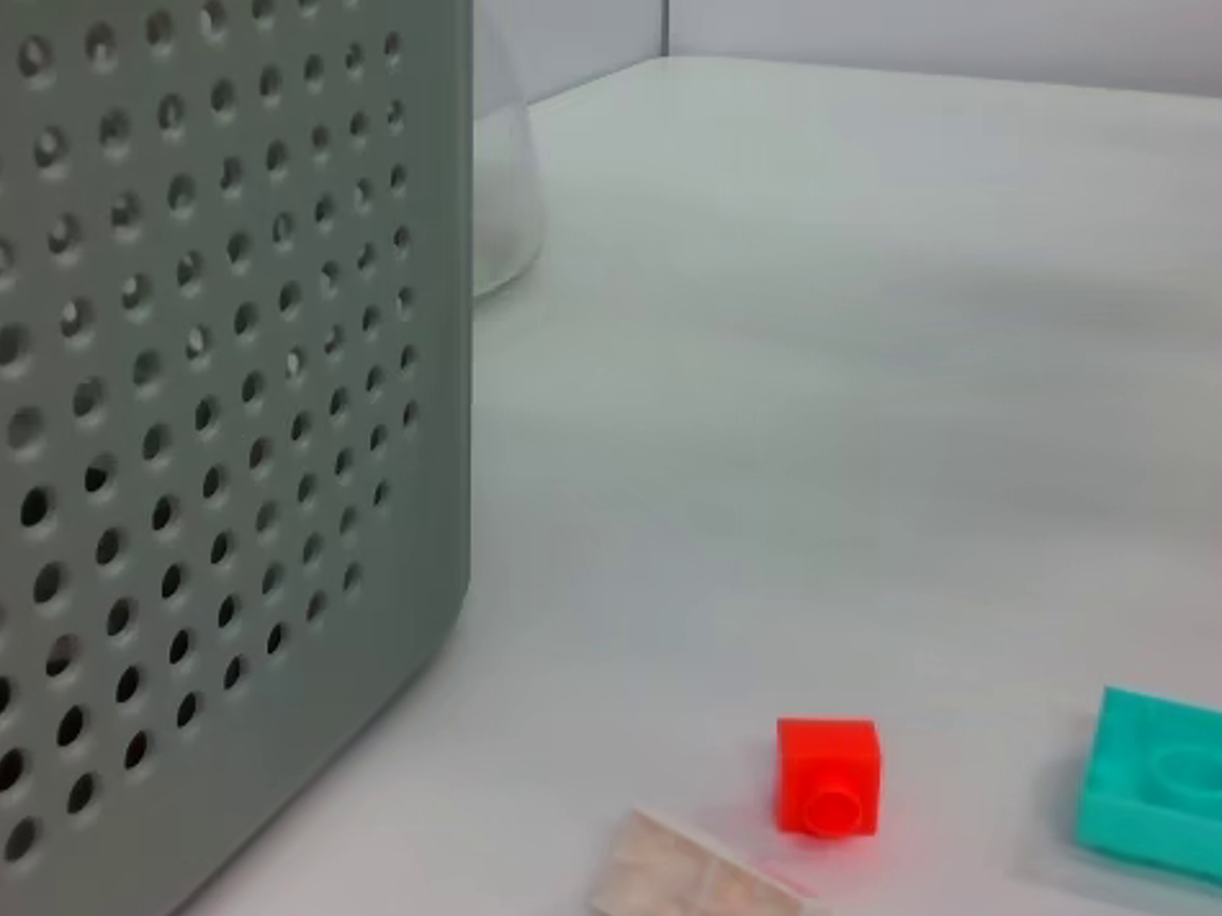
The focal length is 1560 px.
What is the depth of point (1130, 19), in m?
0.741
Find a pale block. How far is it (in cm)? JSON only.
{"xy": [706, 894], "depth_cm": 22.5}
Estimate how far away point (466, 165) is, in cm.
26.6
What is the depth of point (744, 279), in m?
0.505
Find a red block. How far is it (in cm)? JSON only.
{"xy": [827, 775], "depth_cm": 24.8}
